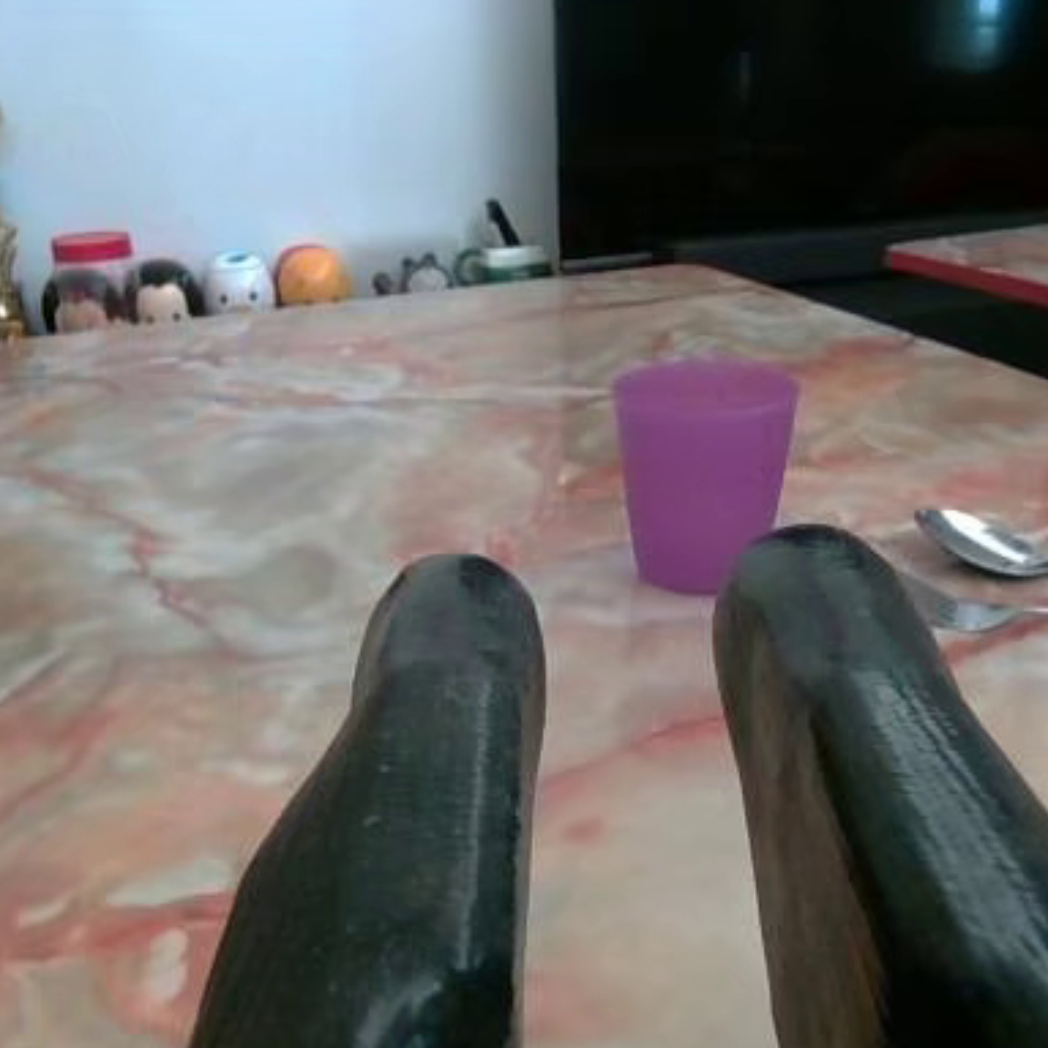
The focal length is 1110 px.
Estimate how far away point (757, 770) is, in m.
0.091
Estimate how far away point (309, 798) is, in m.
0.070
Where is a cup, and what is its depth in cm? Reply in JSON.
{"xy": [702, 424], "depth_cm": 41.5}
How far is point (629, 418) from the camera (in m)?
0.430
